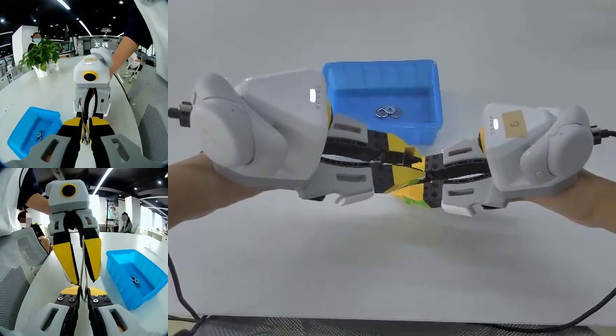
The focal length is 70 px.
**Question:** Which one's nearer, point column 46, row 42 or point column 97, row 66? Answer in a sentence.
**Answer:** Measured from the camera, the closer of point column 46, row 42 and point column 97, row 66 is point column 97, row 66.

**Question:** Estimate depth: point column 39, row 101. Report lengths in cm. Answer in a sentence.
**Answer:** In camera coordinates, point column 39, row 101 has a depth of 29.9 centimetres.

**Question:** Between point column 33, row 55 and point column 80, row 68, what's the distance? Report lengths in cm. Answer in a sentence.
**Answer:** Taking depth into account, point column 33, row 55 and point column 80, row 68 are 51.9 centimetres apart.

**Question:** How far back from the lens is point column 84, row 35? Report lengths in cm. Answer in a sentence.
**Answer:** Seen from the camera, point column 84, row 35 lies at a depth of 482.2 centimetres.

**Question:** Estimate the distance from the camera to point column 80, row 68. Report lengths in cm. Answer in a sentence.
**Answer:** In this image, the depth of point column 80, row 68 is roughly 13.1 centimetres.

**Question:** Range to point column 79, row 99? Report lengths in cm. Answer in a sentence.
**Answer:** Looking through the camera, point column 79, row 99 is about 16.8 centimetres away.

**Question:** What depth does the camera see point column 33, row 55 at? Report lengths in cm. Answer in a sentence.
**Answer:** The range from the camera to point column 33, row 55 is 43.8 centimetres.

